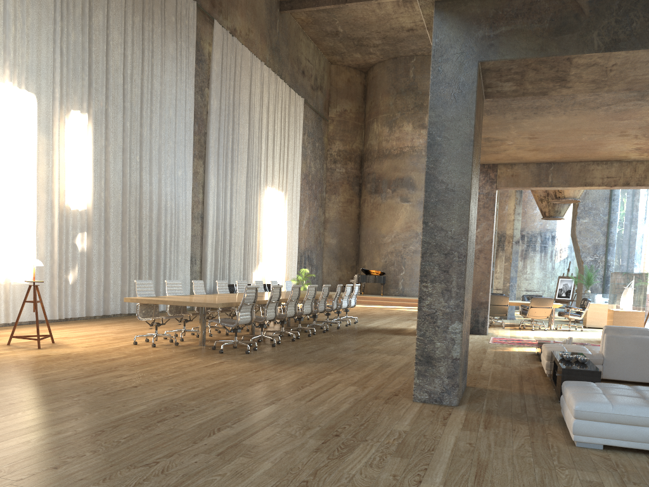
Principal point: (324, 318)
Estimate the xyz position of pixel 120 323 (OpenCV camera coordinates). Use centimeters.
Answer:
(-444, 9, 1211)

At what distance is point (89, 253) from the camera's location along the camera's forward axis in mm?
12303

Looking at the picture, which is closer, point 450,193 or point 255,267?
point 450,193

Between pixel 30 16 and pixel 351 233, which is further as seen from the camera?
pixel 351 233

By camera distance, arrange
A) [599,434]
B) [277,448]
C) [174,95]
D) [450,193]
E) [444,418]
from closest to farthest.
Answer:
[277,448], [599,434], [444,418], [450,193], [174,95]

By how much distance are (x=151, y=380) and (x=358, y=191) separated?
2407 centimetres

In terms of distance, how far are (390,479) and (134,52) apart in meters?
13.2

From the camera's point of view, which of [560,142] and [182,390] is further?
[560,142]

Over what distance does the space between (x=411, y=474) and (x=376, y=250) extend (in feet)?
79.7

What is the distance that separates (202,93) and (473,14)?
13.0m

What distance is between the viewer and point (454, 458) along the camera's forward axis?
3843 millimetres

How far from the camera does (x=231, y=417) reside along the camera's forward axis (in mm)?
4683

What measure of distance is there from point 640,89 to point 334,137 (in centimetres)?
2319

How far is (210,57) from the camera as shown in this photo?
16.8 meters

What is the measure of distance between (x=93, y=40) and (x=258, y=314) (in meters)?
7.87

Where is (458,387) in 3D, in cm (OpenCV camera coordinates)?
(131, 67, 543)

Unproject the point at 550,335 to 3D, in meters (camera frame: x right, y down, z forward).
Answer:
(5.39, 0.40, 13.28)

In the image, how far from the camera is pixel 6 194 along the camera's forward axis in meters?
10.2

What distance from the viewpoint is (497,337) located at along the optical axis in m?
12.5

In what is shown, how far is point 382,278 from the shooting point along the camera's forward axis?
25778 millimetres

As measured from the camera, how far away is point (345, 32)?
77.9 feet

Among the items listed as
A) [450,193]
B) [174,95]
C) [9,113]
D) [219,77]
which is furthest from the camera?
[219,77]

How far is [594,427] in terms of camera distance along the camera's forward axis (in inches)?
165
